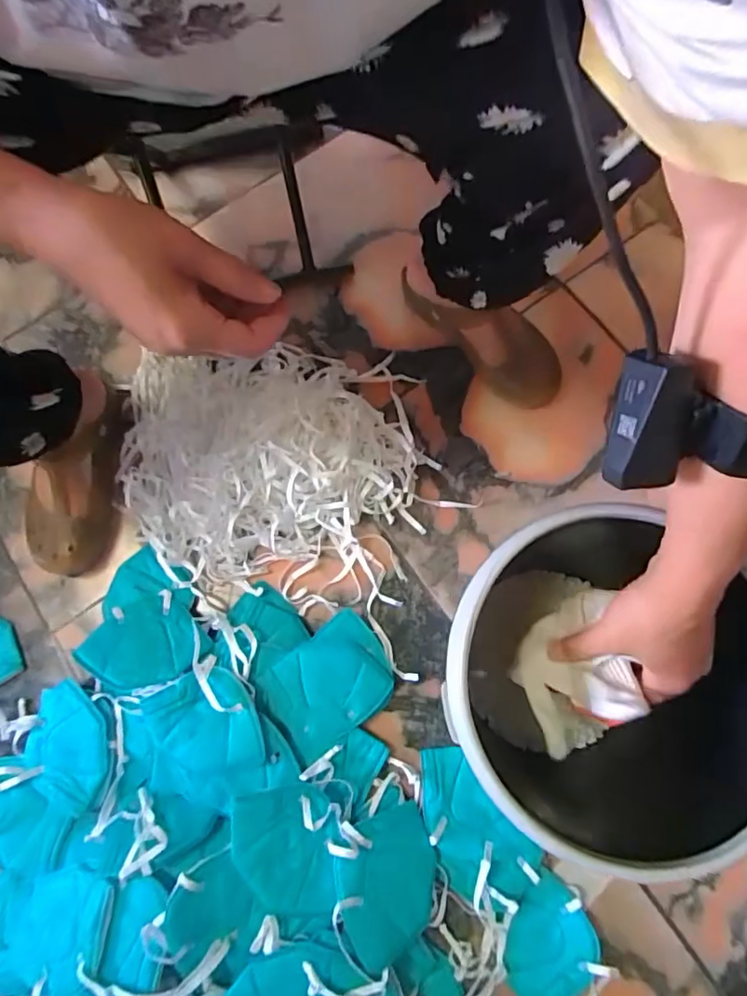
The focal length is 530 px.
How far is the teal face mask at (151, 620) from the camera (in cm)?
60.3
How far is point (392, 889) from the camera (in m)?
0.52
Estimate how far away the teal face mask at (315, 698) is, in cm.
59.7
